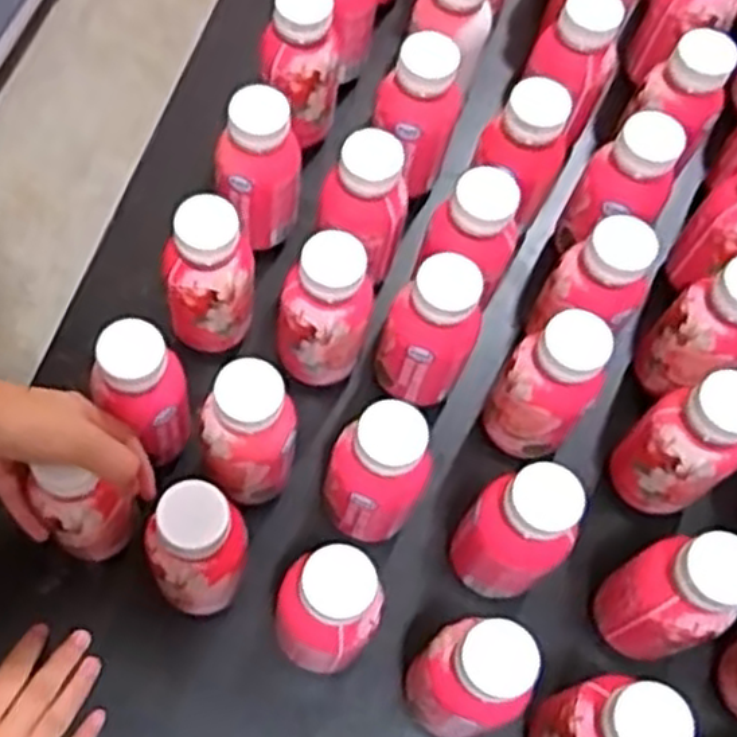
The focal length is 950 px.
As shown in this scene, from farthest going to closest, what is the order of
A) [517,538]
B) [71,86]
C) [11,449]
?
[71,86], [517,538], [11,449]

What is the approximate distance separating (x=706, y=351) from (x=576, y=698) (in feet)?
0.804

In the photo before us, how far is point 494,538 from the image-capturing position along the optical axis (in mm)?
552

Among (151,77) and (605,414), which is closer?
(605,414)

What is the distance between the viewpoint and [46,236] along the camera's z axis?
5.228 ft

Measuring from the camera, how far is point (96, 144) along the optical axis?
5.545 ft

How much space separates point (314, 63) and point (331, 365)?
0.724 ft

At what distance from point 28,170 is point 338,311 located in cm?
124.7

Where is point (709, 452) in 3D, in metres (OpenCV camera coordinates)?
(0.198, 0.051, 0.589)

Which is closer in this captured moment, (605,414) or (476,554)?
(476,554)

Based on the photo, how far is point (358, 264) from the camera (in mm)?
584

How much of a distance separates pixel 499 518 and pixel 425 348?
0.382ft

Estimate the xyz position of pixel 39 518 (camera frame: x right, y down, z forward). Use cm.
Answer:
(-19.5, 8.9, 54.1)

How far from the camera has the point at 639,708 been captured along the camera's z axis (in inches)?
19.31

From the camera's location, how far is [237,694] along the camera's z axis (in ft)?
1.917

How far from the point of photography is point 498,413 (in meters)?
0.637

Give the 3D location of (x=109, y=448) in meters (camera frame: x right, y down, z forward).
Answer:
(-0.139, 0.043, 0.496)

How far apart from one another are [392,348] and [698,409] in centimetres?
18.5

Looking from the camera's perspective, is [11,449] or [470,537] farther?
[470,537]

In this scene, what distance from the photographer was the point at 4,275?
155.2cm

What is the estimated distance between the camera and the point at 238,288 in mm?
620

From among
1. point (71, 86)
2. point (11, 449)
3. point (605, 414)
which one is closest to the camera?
point (11, 449)

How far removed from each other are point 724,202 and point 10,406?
1.600ft
